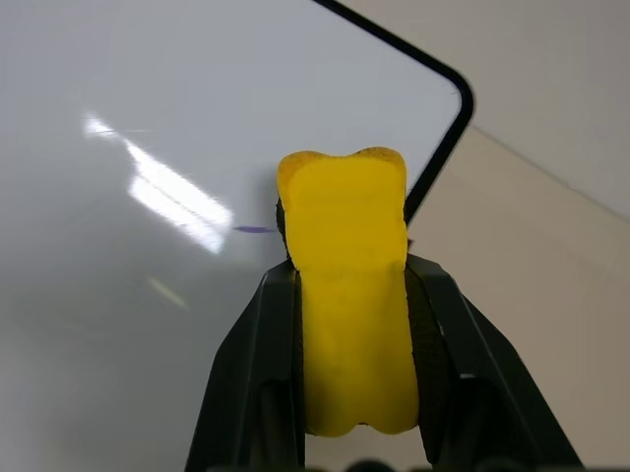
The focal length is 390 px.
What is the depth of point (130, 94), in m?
0.120
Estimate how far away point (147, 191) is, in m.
0.114
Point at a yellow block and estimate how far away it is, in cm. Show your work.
Position in the image: (342, 202)
Edges: (340, 156), (355, 425)
Span in pixels = √((355 - 340)² + (425 - 156)²) = 269 px
Real span ≈ 6.2 cm
Distance from the camera = focal length · real span / span in pixels = 390 · 6.2 / 269 = 9.0 cm
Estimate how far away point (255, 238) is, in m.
0.115
